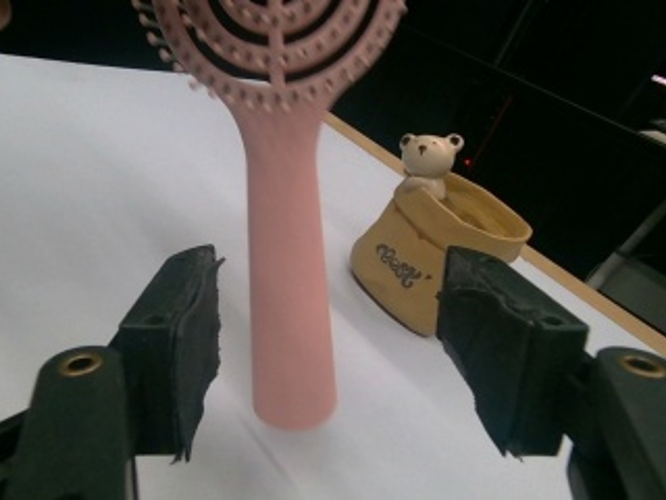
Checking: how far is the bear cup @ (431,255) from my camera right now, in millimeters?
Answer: 253 millimeters
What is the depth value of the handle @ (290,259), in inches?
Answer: 5.4 inches
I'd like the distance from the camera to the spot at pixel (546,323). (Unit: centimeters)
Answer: 7.5 centimeters
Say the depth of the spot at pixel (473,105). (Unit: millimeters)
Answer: 1720 millimeters
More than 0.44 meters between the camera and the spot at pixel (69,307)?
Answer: no
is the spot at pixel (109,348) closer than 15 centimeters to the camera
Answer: yes
